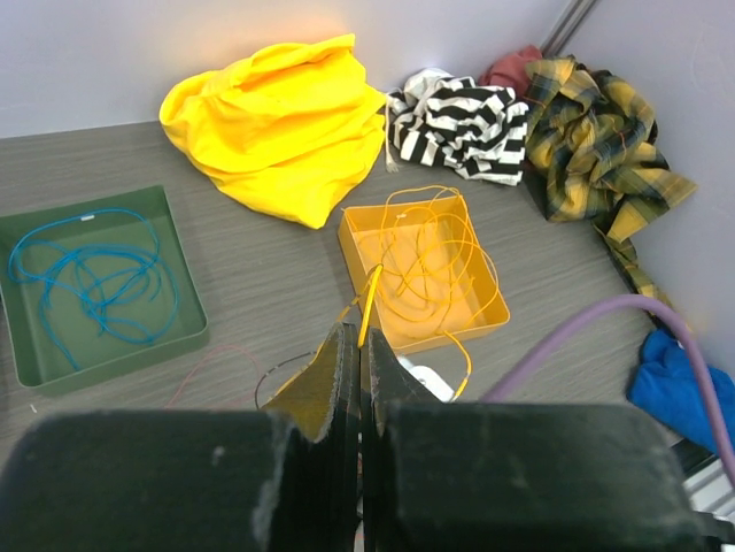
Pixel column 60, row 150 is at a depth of 60 cm.
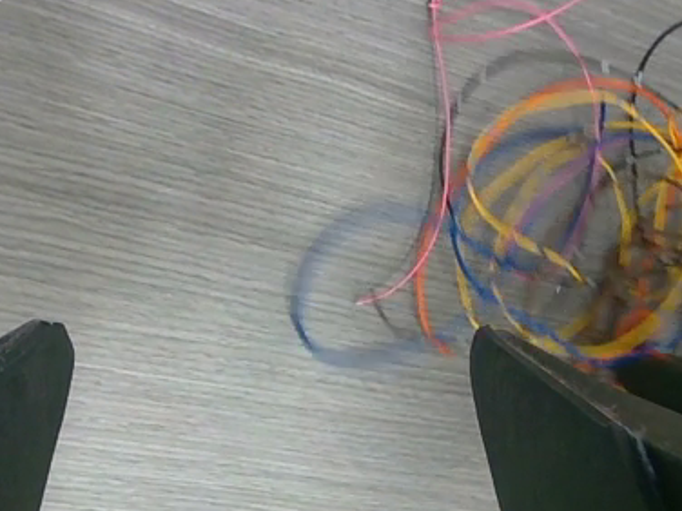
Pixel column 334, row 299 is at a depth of 27 cm.
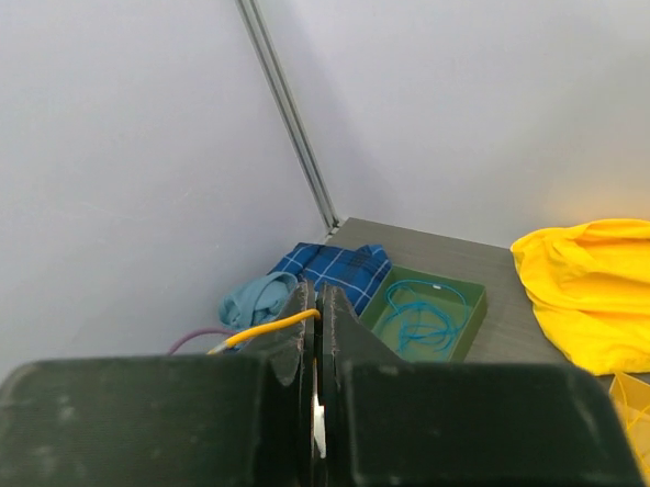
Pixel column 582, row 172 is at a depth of 66 cm.
